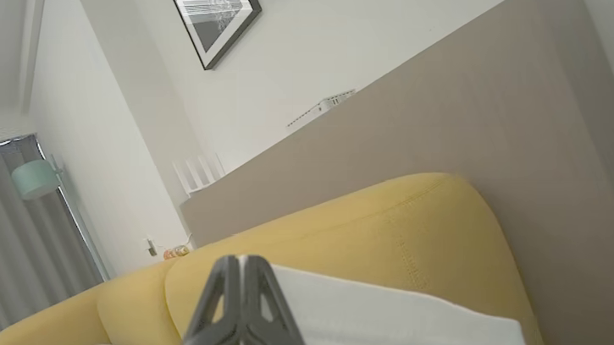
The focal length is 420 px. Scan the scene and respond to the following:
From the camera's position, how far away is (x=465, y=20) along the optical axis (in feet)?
3.601

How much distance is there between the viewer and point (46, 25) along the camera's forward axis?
2340 mm

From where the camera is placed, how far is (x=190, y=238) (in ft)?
6.127

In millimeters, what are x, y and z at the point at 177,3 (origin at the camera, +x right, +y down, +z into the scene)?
(-556, -722, 1809)

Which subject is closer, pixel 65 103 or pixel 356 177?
pixel 356 177

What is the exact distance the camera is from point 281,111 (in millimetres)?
1624

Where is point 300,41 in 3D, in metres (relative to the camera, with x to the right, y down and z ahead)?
(-0.030, -0.437, 1.473)

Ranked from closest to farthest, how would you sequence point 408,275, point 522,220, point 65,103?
point 408,275
point 522,220
point 65,103

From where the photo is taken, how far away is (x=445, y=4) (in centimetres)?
112.5

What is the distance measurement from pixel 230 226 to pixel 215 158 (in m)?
0.528

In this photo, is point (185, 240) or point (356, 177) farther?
point (185, 240)

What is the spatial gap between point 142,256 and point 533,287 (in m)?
2.127

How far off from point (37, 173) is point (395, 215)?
2923mm

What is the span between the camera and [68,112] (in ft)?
8.399

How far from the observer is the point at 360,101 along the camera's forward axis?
102.5 cm

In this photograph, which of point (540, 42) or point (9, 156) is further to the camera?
point (9, 156)

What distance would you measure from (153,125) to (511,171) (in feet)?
5.144

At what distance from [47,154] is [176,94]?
201.2 centimetres

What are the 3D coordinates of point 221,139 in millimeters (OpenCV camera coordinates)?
(-400, -157, 1934)

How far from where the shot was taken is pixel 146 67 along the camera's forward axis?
200.8 cm

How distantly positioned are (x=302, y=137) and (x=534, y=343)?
28.25 inches

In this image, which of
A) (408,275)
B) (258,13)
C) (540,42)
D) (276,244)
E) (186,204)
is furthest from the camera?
(186,204)

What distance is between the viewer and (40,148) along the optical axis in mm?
3417
